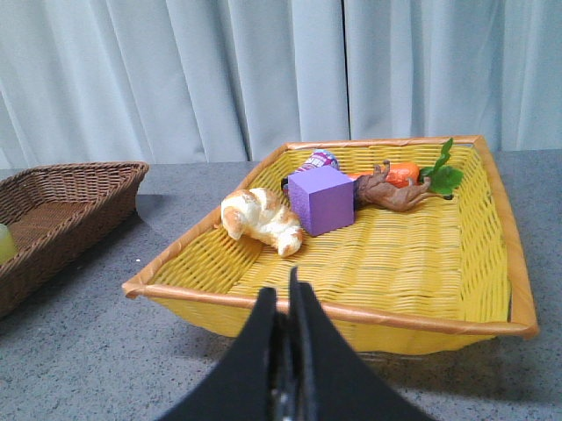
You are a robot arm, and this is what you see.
Q1. What is the length of the croissant at (255, 212) at its widest or tallest, whichever is longer? Answer in a sentence.
A1. The overall length of the croissant at (255, 212) works out to 0.095 m.

